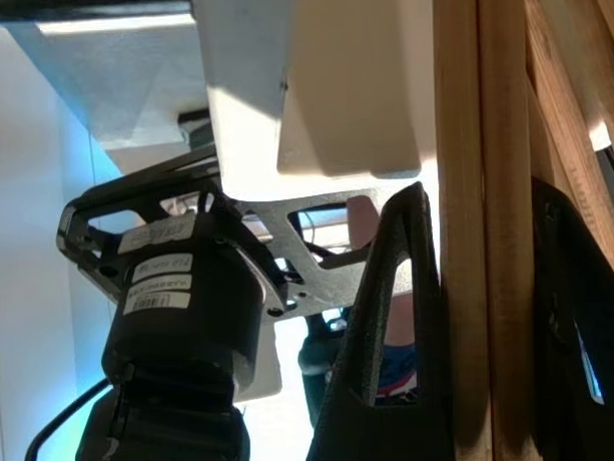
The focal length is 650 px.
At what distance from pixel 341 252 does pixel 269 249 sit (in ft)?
0.151

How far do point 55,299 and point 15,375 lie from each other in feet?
0.604

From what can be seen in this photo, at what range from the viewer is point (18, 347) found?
0.760 meters

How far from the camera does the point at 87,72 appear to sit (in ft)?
3.916

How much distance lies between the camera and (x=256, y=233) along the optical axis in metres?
0.421

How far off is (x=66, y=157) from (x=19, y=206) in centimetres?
27.4

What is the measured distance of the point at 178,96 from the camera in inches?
52.38

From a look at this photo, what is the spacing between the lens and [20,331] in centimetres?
77.6

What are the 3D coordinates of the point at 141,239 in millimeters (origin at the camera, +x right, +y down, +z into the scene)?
(-95, 5, 410)

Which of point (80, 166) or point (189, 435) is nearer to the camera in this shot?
point (189, 435)

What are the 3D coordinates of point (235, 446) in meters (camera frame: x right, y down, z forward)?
(-0.036, 0.113, 0.353)

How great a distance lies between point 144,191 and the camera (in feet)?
1.318

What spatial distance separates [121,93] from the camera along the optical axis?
1278 millimetres

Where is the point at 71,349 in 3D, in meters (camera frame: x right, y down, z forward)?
(-0.300, 0.155, 0.916)

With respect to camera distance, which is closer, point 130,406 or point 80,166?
point 130,406

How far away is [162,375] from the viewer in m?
0.370

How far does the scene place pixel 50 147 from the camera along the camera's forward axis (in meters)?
1.047

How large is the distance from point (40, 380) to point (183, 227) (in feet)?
1.581

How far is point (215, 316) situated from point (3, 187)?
0.545 meters

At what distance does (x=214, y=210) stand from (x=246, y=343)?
7.8 centimetres
